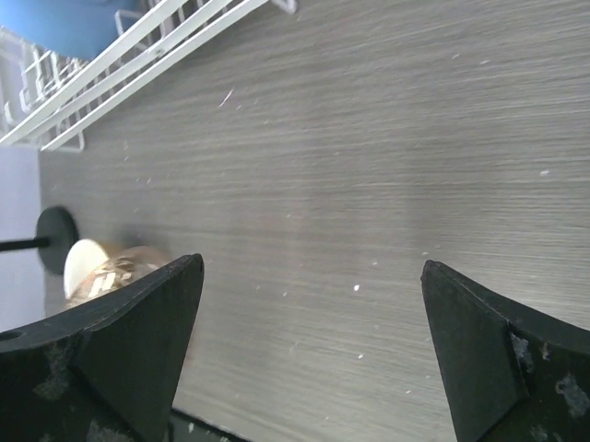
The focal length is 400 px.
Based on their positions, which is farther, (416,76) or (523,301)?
(416,76)

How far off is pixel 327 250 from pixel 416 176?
10.6 centimetres

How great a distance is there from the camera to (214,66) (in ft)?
1.42

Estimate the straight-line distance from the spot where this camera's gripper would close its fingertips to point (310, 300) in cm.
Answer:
24.0

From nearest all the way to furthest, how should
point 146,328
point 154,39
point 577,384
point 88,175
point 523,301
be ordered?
point 577,384
point 146,328
point 523,301
point 154,39
point 88,175

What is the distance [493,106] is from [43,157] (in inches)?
26.39

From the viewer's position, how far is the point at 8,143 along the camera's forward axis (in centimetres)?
50.1

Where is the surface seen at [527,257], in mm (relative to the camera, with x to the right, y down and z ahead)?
(165, 26, 271)

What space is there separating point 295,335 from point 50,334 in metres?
0.33

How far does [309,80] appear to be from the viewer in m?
0.37

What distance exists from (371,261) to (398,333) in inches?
2.57

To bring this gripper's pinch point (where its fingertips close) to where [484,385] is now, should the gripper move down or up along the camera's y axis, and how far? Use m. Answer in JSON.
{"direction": "down", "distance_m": 0.022}

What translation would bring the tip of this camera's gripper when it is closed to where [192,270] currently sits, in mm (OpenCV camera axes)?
(-41, 0, -9)

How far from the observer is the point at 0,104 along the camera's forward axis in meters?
0.53

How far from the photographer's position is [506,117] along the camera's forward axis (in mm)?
274

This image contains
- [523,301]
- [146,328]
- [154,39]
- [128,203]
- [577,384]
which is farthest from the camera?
[128,203]

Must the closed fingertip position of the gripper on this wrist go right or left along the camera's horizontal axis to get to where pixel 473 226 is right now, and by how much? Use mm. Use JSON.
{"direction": "right", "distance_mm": 129}

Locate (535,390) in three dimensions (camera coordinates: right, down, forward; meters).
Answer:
(0.044, 0.031, 0.070)

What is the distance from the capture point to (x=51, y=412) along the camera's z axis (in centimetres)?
6.9

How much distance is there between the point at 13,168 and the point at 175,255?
430mm

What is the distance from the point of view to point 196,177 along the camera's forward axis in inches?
18.13

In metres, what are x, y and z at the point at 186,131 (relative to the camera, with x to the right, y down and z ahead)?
(-0.123, -0.103, 0.465)

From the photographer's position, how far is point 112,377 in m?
0.09

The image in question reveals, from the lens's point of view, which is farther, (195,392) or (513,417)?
(195,392)

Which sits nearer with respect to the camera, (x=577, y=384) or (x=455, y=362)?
(x=577, y=384)

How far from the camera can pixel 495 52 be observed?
275 millimetres

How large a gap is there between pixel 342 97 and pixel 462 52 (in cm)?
10.3
